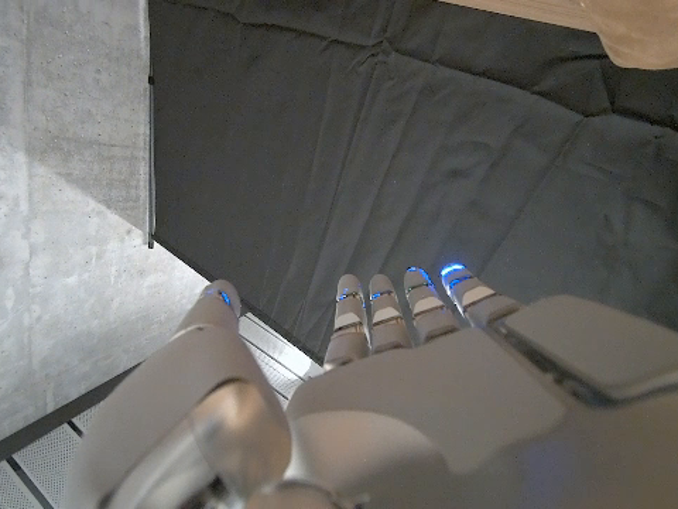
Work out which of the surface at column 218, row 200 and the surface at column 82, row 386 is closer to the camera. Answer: surface at column 218, row 200
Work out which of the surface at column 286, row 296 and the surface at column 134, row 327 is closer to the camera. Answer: surface at column 286, row 296
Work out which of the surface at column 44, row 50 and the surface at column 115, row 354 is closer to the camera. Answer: surface at column 44, row 50
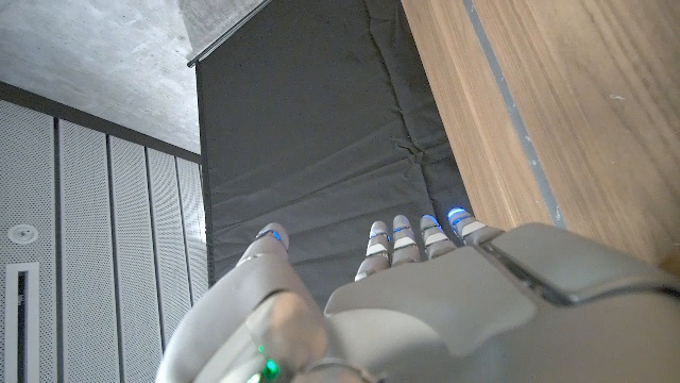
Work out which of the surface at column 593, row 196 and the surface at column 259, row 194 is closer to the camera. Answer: surface at column 593, row 196
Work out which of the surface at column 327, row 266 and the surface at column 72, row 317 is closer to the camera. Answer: surface at column 327, row 266
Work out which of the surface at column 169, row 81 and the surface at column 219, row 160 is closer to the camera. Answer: surface at column 219, row 160
